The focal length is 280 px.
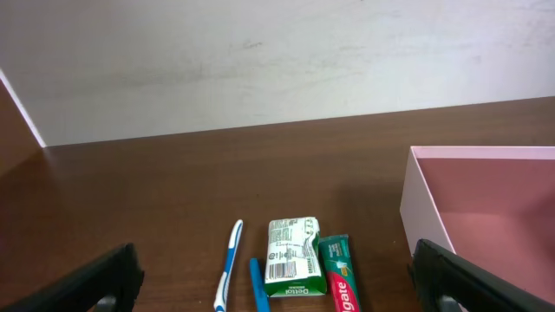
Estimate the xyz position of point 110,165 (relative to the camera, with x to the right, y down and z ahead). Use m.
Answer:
(-0.318, 0.017, 0.531)

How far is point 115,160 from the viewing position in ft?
1.79

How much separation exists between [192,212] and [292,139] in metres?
0.24

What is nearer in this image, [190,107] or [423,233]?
[423,233]

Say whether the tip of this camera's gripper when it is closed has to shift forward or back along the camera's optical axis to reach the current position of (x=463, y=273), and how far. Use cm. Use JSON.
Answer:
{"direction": "back", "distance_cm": 2.5}

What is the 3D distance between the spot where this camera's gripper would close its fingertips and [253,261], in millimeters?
213

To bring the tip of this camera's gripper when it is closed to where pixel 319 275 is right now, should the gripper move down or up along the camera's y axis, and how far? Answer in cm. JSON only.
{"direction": "down", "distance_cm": 7.1}

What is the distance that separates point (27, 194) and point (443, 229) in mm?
607

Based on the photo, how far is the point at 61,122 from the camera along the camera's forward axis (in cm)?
61.4

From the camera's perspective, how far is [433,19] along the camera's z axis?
525 millimetres

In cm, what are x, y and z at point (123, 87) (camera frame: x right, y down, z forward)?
(-32.0, -14.4, 57.8)

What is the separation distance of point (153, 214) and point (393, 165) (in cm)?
36.4

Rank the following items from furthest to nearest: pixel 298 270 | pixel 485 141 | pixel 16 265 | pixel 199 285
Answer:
pixel 485 141, pixel 16 265, pixel 199 285, pixel 298 270

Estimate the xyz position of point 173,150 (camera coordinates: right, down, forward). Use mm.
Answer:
(-209, -13, 563)

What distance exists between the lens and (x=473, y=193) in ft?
1.03

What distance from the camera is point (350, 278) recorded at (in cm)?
25.8

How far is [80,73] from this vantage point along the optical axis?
1.842 ft

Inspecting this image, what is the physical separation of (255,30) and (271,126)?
0.638 feet

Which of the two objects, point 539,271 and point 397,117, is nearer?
point 539,271

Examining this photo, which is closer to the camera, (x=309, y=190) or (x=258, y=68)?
(x=309, y=190)

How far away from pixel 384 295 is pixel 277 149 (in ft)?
1.04

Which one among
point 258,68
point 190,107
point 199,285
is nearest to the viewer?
point 199,285

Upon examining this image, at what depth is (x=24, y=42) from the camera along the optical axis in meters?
0.53

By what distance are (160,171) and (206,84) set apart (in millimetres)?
202

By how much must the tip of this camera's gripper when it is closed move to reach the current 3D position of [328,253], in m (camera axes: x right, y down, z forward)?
(0.052, 0.066, 0.194)

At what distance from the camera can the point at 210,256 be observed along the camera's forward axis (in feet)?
1.04

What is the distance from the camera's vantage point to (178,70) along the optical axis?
563 millimetres
